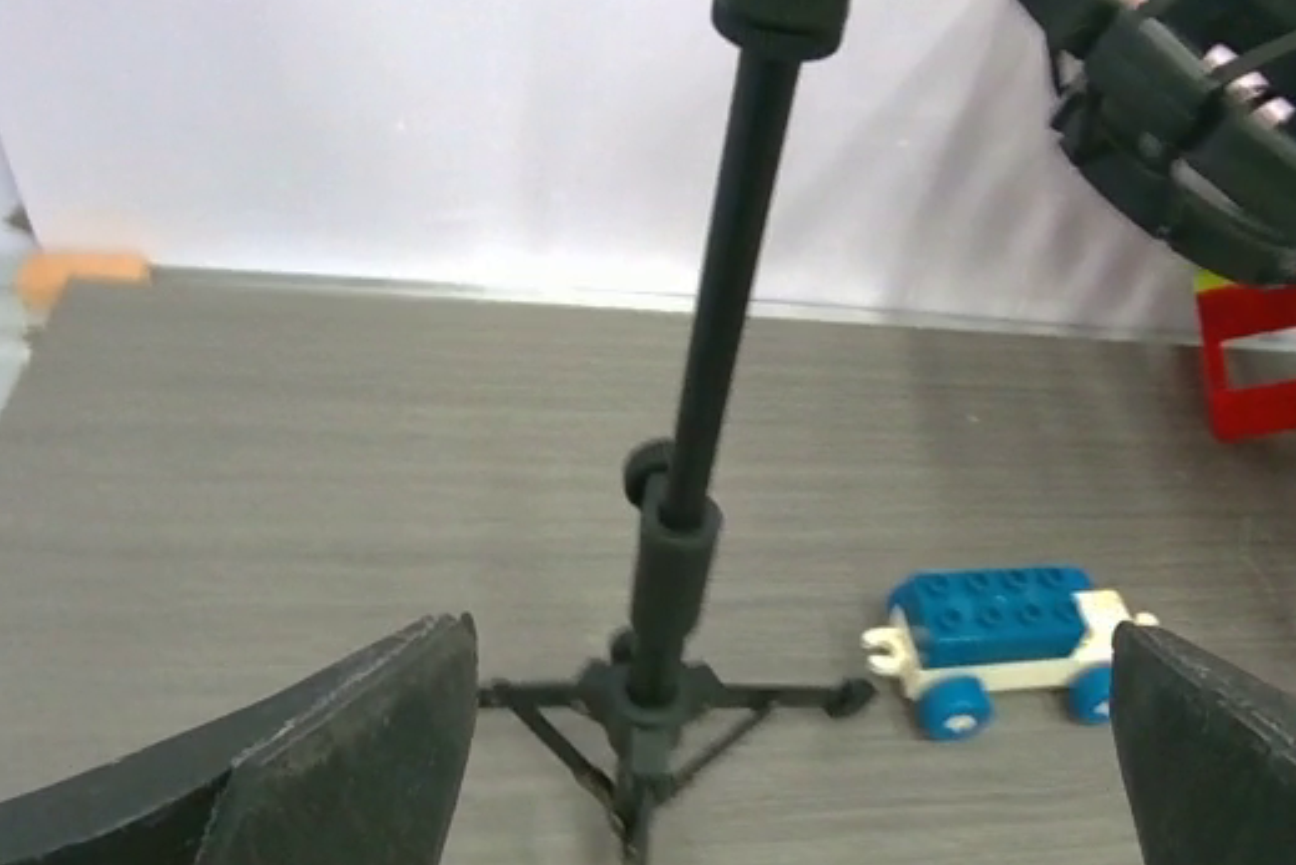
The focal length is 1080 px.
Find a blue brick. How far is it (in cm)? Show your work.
Location: (990, 619)
Endpoints: (909, 621), (1078, 612)
Span in pixels = sqrt((1078 - 909)^2 + (621 - 612)^2) = 169 px
Physical span: about 6.4 cm
Distance = focal length * physical span / span in pixels = 1080 * 6.4 / 169 = 40.9 cm
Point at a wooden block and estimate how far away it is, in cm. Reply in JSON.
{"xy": [51, 270], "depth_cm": 49.6}
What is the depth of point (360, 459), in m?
0.448
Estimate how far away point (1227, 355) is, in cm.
62.5
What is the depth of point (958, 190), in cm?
57.0
